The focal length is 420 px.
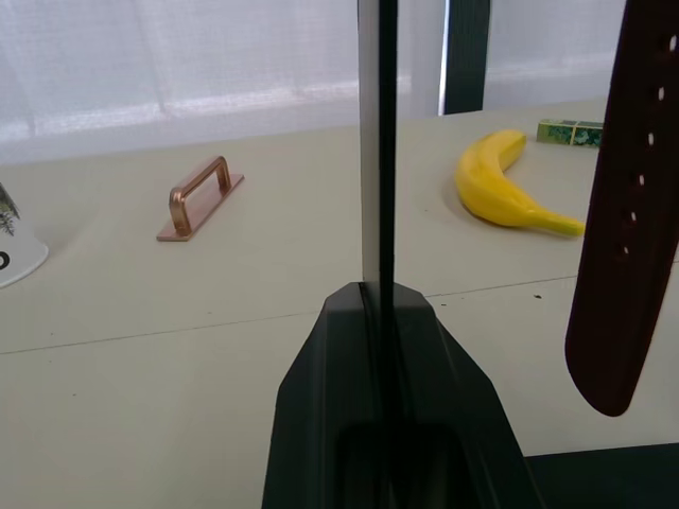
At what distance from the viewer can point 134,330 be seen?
0.240 m

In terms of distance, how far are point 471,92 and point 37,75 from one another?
681 millimetres

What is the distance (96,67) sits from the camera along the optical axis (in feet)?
2.071

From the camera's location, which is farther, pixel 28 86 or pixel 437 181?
pixel 28 86

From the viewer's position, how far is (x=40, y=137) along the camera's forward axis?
0.673 m

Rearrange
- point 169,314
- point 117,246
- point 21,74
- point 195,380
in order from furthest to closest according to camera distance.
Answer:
1. point 21,74
2. point 117,246
3. point 169,314
4. point 195,380

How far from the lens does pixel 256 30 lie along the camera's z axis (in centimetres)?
63.0

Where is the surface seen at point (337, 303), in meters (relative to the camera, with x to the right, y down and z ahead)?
(0.000, 0.010, 0.082)

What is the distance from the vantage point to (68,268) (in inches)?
12.13

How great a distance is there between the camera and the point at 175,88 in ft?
2.157

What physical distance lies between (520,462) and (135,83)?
0.743 meters

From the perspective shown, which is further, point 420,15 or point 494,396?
point 420,15

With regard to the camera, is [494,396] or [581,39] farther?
[581,39]

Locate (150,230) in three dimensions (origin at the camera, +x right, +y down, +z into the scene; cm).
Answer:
(-15.9, -2.0, 35.3)

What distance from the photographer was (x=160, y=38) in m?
0.621

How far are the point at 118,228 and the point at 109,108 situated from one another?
0.407 m

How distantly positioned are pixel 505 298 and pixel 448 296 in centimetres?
3.1

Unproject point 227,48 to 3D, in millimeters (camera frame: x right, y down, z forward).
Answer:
(-168, -317, 638)

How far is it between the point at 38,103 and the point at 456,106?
2.198 feet

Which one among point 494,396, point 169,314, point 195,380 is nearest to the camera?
point 494,396

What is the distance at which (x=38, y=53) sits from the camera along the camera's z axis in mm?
615

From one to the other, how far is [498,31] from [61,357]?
2.375 ft

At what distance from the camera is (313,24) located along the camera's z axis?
2.081 feet
